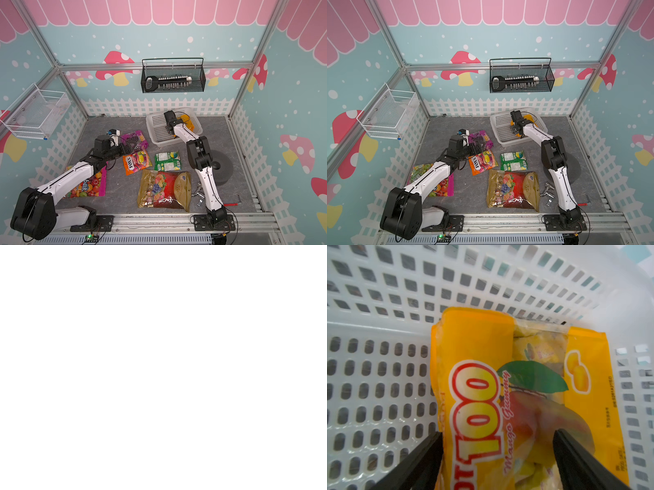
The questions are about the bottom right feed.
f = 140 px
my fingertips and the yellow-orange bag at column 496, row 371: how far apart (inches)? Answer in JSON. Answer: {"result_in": 1.8}
